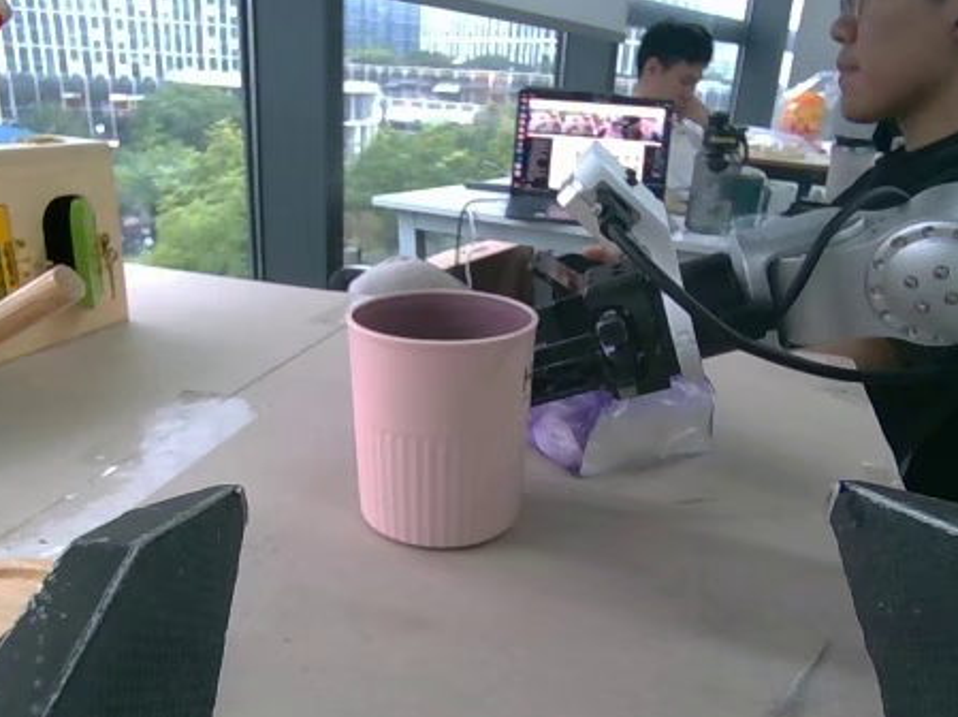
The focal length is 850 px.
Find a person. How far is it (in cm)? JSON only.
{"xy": [946, 144], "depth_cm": 81.3}
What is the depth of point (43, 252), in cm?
53.2
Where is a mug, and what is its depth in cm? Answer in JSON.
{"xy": [440, 419], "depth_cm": 33.4}
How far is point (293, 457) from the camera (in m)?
0.432
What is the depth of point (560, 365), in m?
0.386
